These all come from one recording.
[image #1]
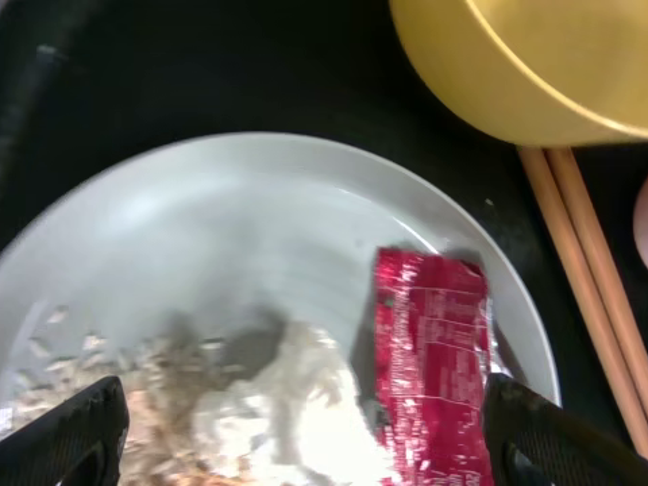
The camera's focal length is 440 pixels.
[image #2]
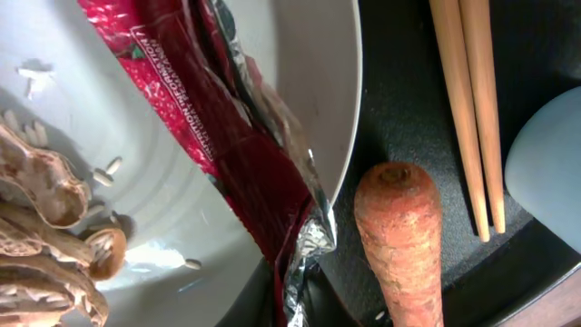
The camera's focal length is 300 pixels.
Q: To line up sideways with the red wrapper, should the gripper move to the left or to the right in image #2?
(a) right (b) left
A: (b)
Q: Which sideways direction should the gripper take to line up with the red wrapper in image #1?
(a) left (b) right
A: (b)
